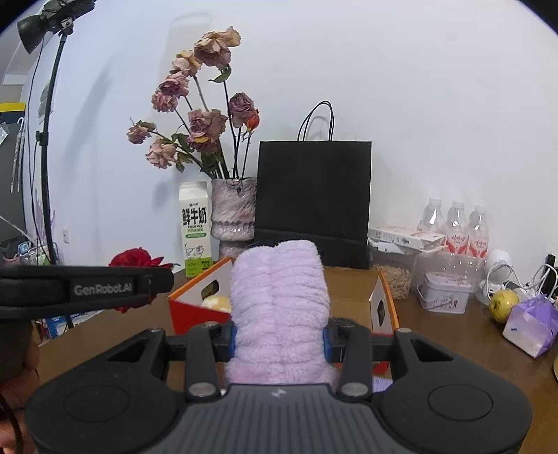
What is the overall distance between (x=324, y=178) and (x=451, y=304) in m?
0.37

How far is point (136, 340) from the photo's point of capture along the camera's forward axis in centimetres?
7.7

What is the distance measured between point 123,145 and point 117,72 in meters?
0.38

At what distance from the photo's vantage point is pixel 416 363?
0.06 metres

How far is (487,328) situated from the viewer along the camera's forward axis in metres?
0.37

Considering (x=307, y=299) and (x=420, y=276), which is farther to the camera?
(x=420, y=276)

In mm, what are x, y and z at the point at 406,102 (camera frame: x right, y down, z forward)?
(299, -353, 482)

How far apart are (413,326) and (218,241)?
1.672 ft

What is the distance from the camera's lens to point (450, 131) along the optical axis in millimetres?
462

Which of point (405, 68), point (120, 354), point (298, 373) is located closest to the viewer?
point (120, 354)

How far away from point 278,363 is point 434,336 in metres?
0.40

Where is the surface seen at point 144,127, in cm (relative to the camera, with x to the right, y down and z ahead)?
(-35.0, -32.1, 54.7)

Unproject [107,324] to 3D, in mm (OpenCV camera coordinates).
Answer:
(-316, 132, 386)

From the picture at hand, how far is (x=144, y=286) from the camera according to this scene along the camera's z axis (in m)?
0.12

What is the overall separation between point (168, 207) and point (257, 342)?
2.683 feet

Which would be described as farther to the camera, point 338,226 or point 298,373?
point 338,226

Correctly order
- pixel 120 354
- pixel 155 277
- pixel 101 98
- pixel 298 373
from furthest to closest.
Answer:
pixel 101 98
pixel 155 277
pixel 298 373
pixel 120 354

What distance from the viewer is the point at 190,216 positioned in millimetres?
581

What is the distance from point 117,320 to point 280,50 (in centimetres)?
74.9

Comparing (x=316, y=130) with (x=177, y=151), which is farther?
(x=316, y=130)

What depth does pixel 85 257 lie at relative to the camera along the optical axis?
3.639ft

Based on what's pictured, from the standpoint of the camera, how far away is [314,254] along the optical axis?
0.13 metres

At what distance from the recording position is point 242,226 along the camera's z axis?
592mm
